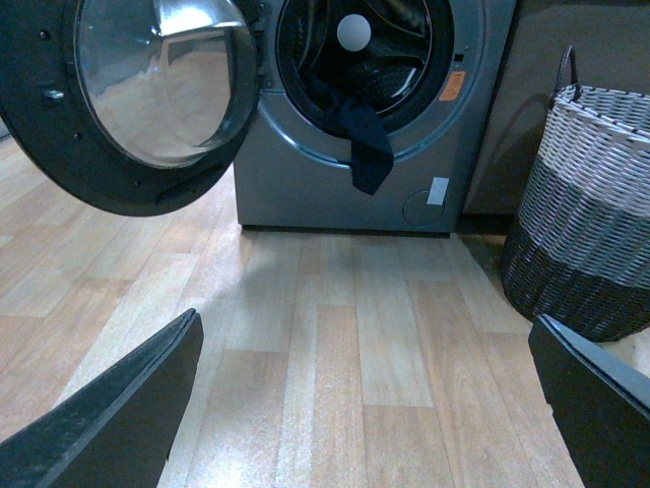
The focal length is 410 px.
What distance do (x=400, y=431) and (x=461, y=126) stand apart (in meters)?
0.672

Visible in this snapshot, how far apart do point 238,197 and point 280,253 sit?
0.599 feet

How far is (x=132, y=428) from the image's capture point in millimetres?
72

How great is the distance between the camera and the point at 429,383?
75.6 cm

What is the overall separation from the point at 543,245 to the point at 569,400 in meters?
0.861

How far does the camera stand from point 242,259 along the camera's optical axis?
1036 millimetres

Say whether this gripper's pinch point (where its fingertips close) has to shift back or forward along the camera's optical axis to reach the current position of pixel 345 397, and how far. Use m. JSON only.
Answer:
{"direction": "forward", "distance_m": 0.620}

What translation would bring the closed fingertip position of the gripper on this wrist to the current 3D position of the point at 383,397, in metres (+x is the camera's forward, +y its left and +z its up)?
(0.624, -0.095, -0.245)

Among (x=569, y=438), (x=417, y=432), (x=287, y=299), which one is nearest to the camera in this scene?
(x=569, y=438)

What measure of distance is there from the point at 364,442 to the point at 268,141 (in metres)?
0.664

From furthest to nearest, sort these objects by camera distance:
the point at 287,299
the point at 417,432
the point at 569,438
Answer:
1. the point at 287,299
2. the point at 417,432
3. the point at 569,438

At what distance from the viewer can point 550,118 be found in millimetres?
793

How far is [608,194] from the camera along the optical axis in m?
0.689

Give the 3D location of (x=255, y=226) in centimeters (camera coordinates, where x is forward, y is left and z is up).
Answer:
(117.1, 20.0, 6.8)

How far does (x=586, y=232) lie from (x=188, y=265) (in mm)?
865

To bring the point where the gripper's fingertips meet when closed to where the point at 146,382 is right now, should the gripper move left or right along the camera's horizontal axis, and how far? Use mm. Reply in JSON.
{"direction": "left", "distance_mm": 44}

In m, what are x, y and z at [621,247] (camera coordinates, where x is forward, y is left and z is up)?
(0.715, -0.528, 0.004)

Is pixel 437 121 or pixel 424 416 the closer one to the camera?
pixel 424 416

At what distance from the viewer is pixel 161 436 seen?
8.4 centimetres

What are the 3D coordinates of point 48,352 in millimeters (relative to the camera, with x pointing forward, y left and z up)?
(758, 522, -193)

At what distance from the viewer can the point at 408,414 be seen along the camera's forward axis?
2.291 feet

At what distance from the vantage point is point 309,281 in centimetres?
98.4

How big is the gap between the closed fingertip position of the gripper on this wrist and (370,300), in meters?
0.852

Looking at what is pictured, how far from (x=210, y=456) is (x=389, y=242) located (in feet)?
2.389

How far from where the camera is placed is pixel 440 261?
1.089 meters

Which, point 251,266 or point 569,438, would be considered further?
point 251,266
